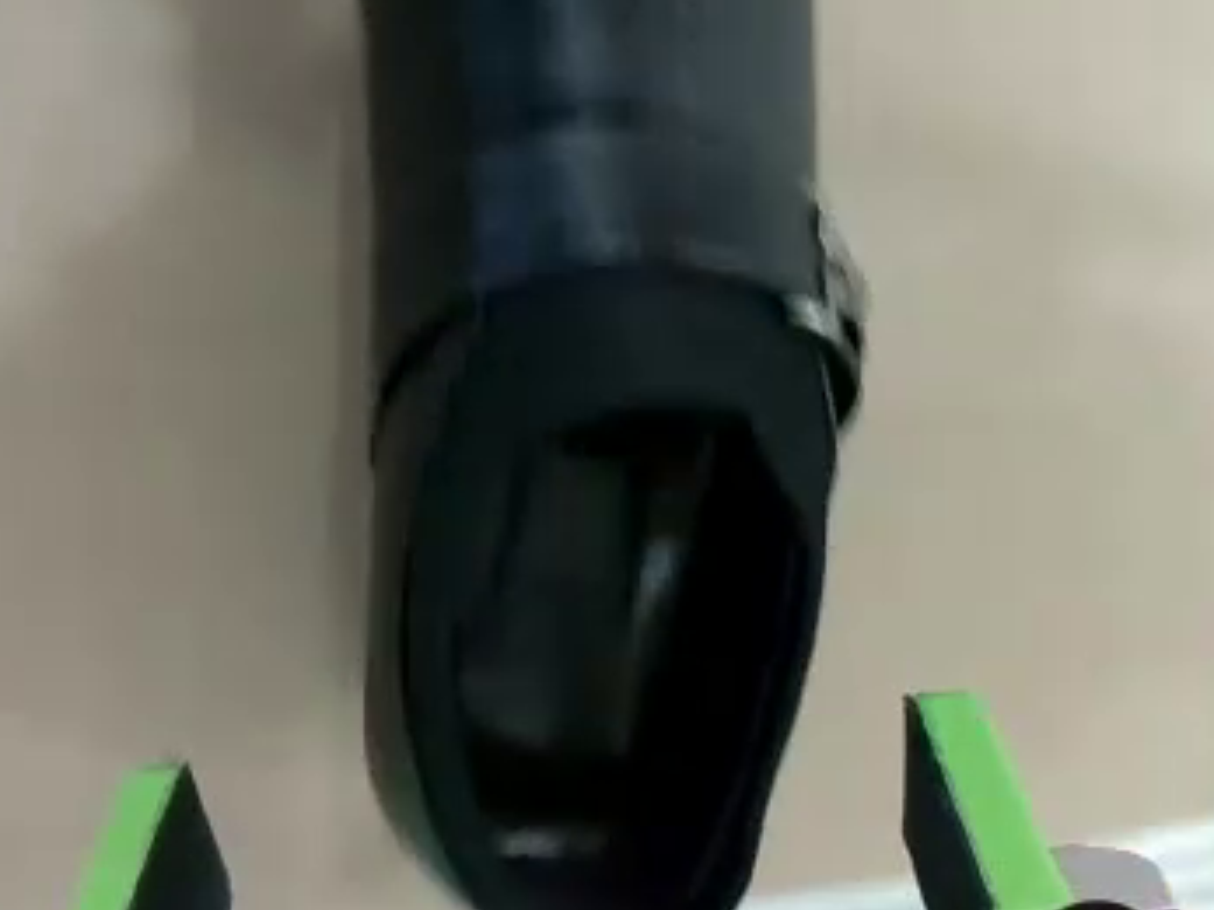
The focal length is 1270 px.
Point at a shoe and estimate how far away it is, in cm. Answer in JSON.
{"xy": [600, 278], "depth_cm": 16.5}
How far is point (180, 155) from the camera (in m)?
0.23
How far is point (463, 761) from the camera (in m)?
0.18
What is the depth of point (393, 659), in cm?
17.9
